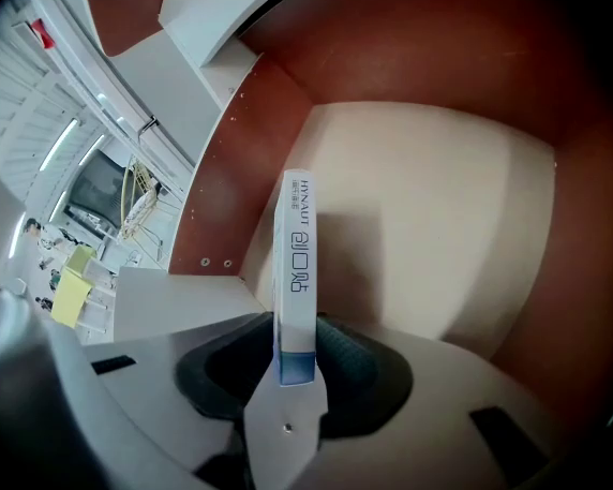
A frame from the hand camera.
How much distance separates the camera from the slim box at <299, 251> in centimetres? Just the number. 9.6
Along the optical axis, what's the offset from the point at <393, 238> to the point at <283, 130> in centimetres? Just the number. 5.3
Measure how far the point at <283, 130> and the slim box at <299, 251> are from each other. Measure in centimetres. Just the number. 16.5
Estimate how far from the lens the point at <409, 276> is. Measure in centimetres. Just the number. 10.9
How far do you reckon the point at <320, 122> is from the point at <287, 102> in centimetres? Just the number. 4.9
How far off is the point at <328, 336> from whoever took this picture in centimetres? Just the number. 8.5
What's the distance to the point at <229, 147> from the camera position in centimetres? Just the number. 14.2
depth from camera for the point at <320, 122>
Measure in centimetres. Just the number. 17.0
